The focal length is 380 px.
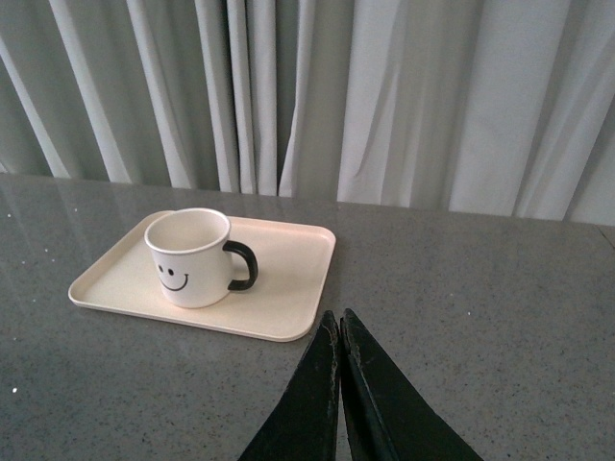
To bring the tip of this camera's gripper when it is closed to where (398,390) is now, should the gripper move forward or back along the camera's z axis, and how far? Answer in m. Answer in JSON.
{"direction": "back", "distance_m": 0.030}

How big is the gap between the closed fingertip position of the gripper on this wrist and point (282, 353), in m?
0.31

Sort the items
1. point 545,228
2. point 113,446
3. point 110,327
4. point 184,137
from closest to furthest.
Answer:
1. point 113,446
2. point 110,327
3. point 545,228
4. point 184,137

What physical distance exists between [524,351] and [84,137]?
0.81 metres

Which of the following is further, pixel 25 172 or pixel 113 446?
pixel 25 172

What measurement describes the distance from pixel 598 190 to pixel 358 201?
36.0 cm

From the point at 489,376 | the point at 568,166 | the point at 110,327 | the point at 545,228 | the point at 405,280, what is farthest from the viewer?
the point at 545,228

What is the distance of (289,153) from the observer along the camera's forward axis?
25.03 inches

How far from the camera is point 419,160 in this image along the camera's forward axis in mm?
601

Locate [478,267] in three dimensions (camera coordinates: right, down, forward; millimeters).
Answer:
(228, 43, 510)

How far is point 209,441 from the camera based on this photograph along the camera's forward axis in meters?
0.31

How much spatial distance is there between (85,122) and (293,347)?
2.012 ft

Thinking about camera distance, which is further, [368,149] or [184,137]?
[184,137]

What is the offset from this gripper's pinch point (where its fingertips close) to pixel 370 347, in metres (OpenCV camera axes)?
(0.006, 0.002, -0.018)

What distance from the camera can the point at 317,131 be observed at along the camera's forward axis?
620 mm

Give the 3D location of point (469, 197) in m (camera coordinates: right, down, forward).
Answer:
(0.260, -0.061, 0.614)

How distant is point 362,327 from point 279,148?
587 mm

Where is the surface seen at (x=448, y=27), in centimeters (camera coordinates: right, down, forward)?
(18.4, -27.2, 49.6)

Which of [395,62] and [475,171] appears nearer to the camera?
[395,62]

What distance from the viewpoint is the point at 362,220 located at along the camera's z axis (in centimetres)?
62.1

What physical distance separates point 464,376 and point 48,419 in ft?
1.25

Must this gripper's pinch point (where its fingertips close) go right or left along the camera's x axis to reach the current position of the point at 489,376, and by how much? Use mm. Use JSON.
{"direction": "right", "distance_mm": 167}

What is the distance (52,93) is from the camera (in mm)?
695

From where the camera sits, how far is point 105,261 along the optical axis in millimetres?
513

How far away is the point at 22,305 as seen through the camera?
452mm

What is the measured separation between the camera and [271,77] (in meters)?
0.56

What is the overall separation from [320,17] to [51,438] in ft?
1.80
